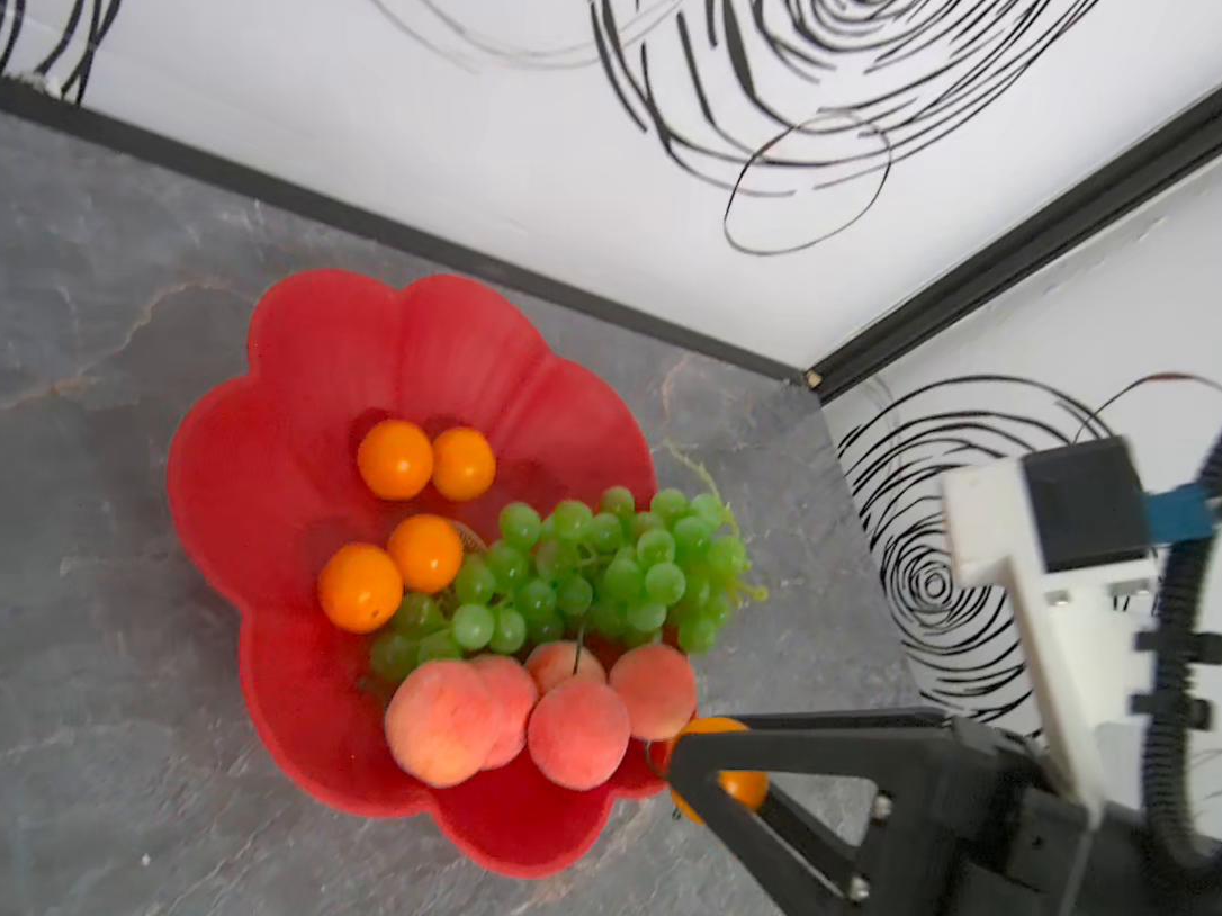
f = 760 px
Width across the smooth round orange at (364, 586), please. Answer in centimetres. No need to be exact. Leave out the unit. 3
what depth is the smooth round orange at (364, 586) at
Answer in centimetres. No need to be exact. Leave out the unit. 30
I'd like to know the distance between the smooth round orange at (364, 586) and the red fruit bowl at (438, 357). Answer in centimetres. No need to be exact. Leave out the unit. 12
